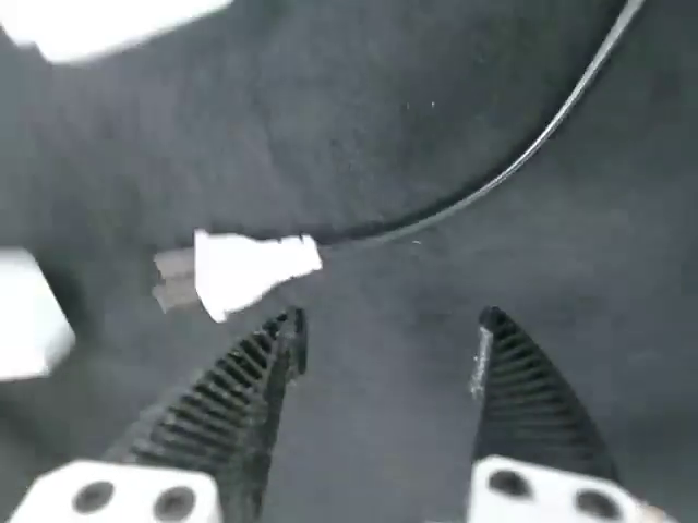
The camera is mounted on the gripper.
### Quick one: depth of the white corded plug at <256, 266>?
a: 35 cm
b: 51 cm
c: 17 cm
d: 25 cm
c

### Which has the larger distance to the camera, pixel <635, 351> or pixel <244, 405>?
a: pixel <635, 351>
b: pixel <244, 405>
a

### Estimate the distance between the camera and pixel <408, 367>.
a: 19 cm
b: 9 cm
a

